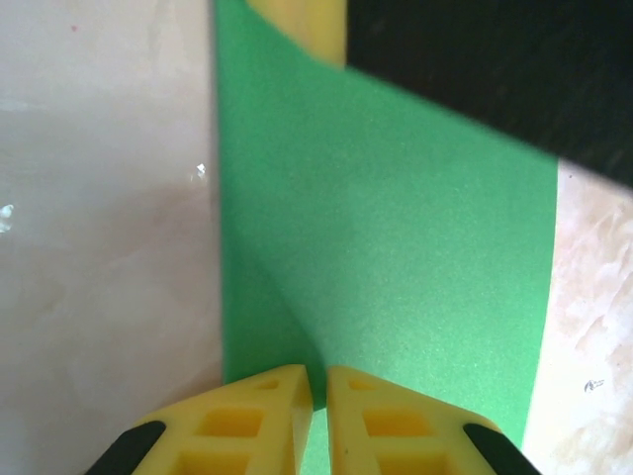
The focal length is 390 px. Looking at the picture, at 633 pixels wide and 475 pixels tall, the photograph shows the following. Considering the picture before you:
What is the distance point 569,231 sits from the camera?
0.426 ft

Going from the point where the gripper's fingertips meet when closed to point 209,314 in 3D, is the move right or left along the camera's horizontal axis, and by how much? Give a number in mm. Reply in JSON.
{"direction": "left", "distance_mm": 21}

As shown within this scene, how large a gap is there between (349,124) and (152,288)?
0.053 meters

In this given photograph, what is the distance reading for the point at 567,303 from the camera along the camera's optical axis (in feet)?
0.452

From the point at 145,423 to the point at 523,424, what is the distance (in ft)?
0.445

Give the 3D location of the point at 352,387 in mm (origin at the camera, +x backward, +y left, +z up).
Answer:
(-79, -9, -30)

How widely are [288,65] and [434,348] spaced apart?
84 millimetres

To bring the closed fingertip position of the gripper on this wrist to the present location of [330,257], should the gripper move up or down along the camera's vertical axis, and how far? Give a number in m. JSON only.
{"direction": "up", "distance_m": 0.030}

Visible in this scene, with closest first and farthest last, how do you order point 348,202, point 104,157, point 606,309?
point 104,157, point 348,202, point 606,309

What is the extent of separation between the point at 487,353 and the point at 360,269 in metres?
0.059

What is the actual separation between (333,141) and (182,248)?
0.039 metres

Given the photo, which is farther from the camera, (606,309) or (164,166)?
(606,309)

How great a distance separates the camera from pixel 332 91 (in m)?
0.082

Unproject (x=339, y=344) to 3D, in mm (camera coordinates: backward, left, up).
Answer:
(-97, -7, -26)

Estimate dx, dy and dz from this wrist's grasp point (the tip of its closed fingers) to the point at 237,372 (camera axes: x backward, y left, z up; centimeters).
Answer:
(1.0, 1.6, 0.6)

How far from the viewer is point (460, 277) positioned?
11.0cm

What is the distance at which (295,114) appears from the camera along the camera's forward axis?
0.079 m

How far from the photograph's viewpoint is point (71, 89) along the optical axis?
0.061 meters

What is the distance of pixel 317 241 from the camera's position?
8.8 cm

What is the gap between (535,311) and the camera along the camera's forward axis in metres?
0.130

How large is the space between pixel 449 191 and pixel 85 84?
0.084 metres

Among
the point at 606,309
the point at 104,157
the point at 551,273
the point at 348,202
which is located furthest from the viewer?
the point at 606,309

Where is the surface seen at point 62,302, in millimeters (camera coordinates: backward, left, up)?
(-66, 42, -11)

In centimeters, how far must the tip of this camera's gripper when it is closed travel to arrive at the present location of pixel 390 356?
2.3

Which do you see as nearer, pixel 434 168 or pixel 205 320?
pixel 205 320

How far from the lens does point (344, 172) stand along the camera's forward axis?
87 millimetres

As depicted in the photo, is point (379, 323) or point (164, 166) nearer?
point (164, 166)
